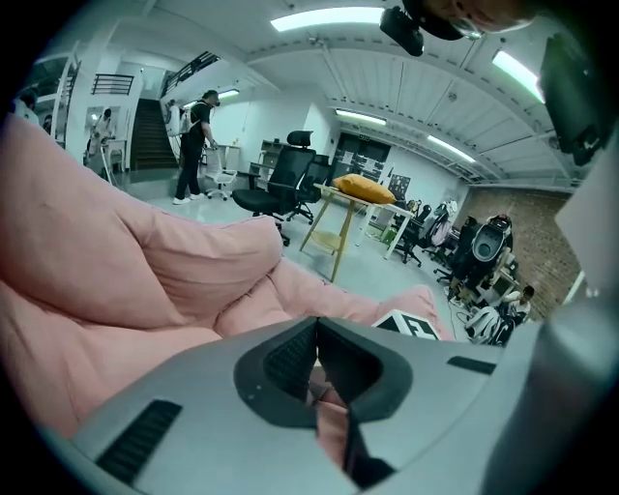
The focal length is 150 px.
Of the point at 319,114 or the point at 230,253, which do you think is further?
the point at 319,114

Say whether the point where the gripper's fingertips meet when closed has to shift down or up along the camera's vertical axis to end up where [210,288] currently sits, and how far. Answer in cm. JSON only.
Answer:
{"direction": "down", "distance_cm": 2.6}

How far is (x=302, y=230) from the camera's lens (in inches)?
79.72

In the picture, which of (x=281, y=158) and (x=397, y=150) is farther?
(x=397, y=150)

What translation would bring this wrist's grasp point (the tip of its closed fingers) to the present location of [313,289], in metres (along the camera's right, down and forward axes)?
(0.001, 0.092, 0.375)

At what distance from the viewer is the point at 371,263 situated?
1802 mm

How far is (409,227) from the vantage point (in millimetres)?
2130

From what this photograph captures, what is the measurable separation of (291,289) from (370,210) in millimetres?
1828

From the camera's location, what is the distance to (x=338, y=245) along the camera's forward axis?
1255mm

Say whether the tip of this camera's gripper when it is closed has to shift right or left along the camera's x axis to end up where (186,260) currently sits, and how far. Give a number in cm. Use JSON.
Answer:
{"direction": "left", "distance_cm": 21.8}

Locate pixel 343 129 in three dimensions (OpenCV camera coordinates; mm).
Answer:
(1018, -3698, 3802)

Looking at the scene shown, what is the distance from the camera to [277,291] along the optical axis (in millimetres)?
431

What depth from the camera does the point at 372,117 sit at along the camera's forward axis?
241.9cm

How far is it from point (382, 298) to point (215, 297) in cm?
136.3

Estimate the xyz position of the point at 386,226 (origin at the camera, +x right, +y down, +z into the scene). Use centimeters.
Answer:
(148.8, -40.1, 270.4)

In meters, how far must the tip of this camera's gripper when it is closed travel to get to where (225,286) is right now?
0.248

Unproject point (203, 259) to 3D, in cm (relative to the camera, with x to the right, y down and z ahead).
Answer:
(-19.6, 2.3, 23.1)

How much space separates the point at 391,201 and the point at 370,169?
395.6 centimetres

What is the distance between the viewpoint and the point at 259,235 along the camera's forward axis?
1.266 feet

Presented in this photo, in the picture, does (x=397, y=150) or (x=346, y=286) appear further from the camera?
(x=397, y=150)

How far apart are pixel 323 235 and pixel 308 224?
0.969 m

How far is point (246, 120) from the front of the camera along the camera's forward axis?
2.988m

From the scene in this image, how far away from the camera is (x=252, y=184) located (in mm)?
1420

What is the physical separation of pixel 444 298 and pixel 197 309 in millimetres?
2494

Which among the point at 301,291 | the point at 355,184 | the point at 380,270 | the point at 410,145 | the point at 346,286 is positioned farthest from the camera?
the point at 410,145

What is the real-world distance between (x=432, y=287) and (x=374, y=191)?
1.837 metres

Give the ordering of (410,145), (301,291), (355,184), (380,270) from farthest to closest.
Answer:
(410,145)
(380,270)
(355,184)
(301,291)
